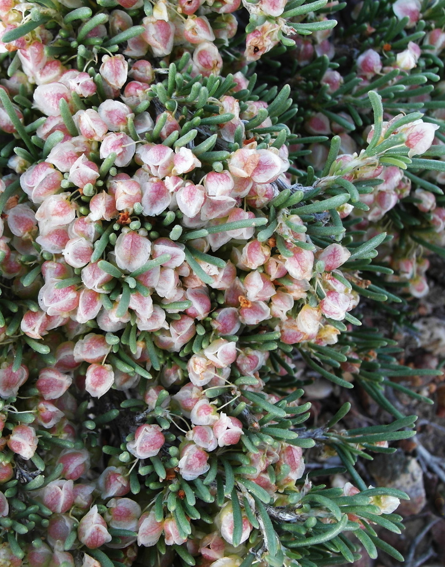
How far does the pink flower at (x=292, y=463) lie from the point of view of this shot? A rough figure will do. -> about 8 in
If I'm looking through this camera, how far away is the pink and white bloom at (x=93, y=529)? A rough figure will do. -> about 7 in
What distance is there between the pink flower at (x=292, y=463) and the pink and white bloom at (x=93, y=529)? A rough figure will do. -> about 2 in
